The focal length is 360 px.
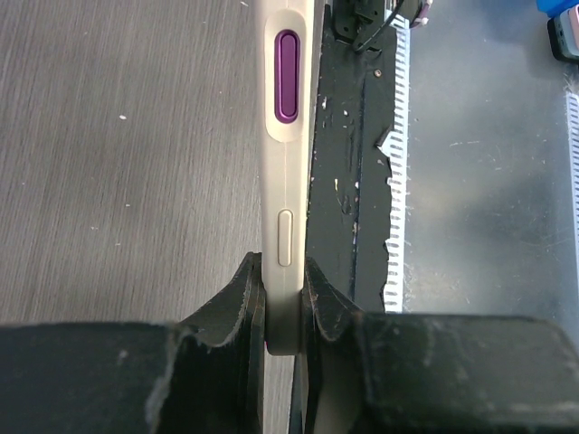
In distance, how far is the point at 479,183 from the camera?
485 mm

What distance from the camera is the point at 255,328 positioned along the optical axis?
8.4 cm

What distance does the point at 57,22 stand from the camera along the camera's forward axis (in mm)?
308

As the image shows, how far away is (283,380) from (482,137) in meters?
0.421

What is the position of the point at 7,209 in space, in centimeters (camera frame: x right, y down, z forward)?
(-22.1, -0.8, 27.5)

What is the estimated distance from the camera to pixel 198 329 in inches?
2.87

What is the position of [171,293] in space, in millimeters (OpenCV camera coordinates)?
(-105, 66, 313)

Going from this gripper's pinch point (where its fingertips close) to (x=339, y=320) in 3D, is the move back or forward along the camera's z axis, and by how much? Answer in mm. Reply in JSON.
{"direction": "back", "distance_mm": 69}

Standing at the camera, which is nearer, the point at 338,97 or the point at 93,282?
the point at 93,282

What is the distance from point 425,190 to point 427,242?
0.066 m

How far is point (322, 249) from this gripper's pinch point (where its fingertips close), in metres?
0.231

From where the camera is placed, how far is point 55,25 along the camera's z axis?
1.006 feet

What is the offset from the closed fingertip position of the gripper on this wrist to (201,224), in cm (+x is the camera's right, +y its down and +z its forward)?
(-8.0, -1.3, 18.3)

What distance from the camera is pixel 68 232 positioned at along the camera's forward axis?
28.8 cm

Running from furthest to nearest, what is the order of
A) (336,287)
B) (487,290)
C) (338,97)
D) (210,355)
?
1. (487,290)
2. (338,97)
3. (336,287)
4. (210,355)

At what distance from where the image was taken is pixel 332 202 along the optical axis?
0.390m

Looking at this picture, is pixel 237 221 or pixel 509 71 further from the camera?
pixel 509 71

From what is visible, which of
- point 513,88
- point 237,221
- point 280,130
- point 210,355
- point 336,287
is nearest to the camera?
point 210,355

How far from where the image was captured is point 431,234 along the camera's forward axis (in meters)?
0.438

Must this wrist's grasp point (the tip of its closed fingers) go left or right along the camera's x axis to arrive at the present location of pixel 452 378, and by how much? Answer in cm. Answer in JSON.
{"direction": "right", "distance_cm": 1.8}

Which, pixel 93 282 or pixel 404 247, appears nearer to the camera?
pixel 93 282

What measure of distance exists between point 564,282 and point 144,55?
63.4 centimetres

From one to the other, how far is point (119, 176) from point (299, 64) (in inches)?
10.98

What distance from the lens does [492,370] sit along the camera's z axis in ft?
0.103

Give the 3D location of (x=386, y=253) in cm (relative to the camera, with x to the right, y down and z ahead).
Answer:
(11.1, 4.0, 40.7)

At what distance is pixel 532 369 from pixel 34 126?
1.178 ft

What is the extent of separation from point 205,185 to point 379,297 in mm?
223
